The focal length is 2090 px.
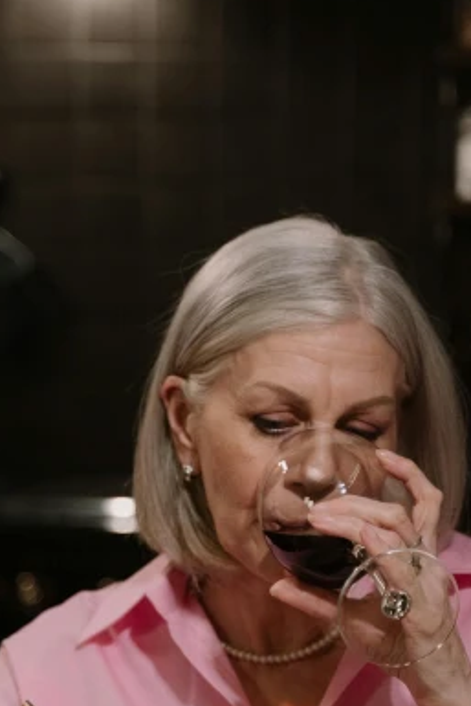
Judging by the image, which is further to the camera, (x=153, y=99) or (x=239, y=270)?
(x=153, y=99)

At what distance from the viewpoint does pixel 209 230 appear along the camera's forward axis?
4.99 metres

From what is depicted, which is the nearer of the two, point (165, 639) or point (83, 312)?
point (165, 639)

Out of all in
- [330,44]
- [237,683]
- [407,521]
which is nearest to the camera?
[407,521]

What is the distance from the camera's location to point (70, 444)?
502 centimetres

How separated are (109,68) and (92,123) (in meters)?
0.13

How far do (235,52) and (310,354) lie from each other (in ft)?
10.5

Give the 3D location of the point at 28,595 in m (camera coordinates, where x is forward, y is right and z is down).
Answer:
(4.27, -0.43, 0.50)

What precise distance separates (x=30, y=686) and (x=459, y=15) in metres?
2.95

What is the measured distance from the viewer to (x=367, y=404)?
1836mm

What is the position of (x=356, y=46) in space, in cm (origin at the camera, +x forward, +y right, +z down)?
(494, 28, -71)

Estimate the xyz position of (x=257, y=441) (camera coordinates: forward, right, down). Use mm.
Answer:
(1840, 19, 77)

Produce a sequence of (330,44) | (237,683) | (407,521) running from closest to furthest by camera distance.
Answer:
(407,521)
(237,683)
(330,44)

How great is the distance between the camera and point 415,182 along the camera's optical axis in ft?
16.2

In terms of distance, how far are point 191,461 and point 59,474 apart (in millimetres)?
3077

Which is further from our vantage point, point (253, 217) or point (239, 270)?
point (253, 217)

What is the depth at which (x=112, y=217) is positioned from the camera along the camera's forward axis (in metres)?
5.01

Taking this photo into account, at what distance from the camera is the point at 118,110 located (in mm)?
5001

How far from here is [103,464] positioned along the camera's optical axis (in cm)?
502

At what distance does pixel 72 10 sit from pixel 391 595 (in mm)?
3561

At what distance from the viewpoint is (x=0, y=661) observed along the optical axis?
1.94 meters

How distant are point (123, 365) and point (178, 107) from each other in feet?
2.05

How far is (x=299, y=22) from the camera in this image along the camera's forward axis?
4948 mm
